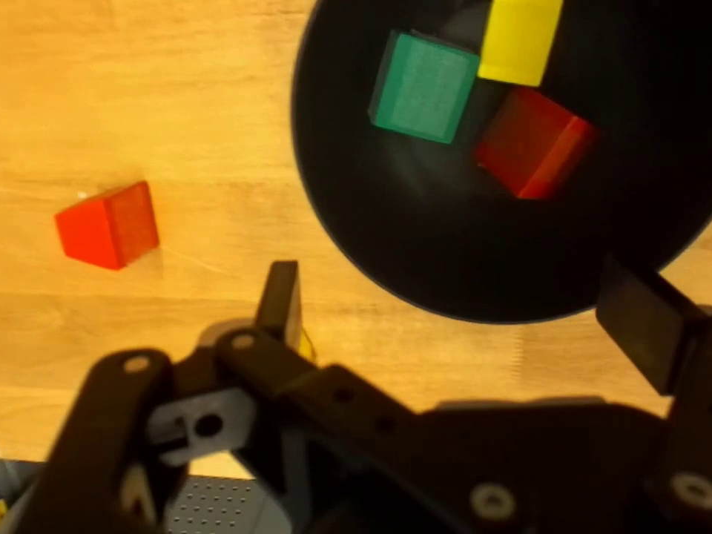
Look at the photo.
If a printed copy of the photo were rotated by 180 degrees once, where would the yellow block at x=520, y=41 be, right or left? Left
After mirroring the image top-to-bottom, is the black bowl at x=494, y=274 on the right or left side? Right
